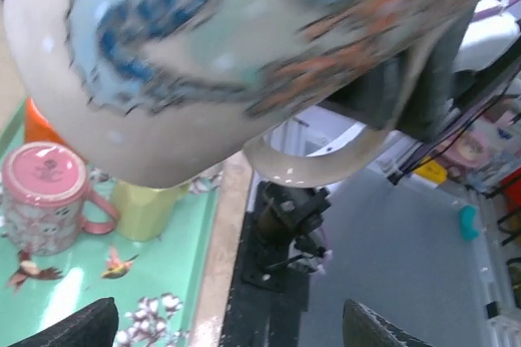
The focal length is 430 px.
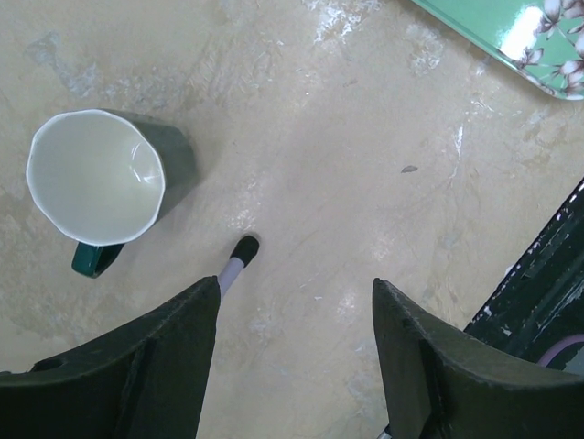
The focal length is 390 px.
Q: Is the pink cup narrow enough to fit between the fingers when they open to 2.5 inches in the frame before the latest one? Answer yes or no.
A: no
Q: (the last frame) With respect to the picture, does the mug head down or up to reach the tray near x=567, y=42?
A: up
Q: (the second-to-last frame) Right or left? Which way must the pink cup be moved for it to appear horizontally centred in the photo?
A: right
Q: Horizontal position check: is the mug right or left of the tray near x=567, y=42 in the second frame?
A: left
